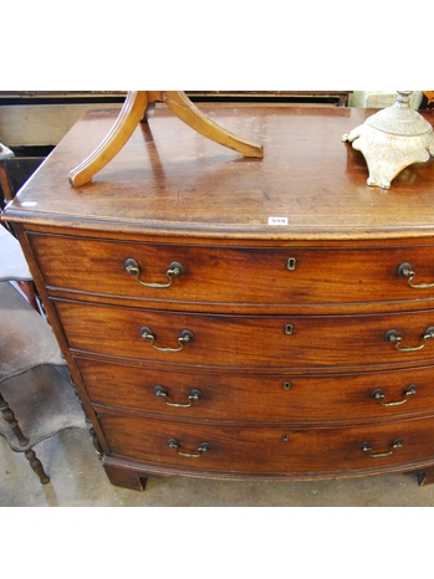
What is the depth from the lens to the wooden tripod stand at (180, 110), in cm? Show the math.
Opposite edges: (68, 179), (263, 148)
Actual size across the line of sight ≈ 39.4 cm
Apparent size = √((263 − 68)² + (179 − 148)²) = 197 px
Focal length ≈ 470 px
Depth = focal length × actual size ÷ apparent size = 470 × 39.4 ÷ 197 = 94.0 cm
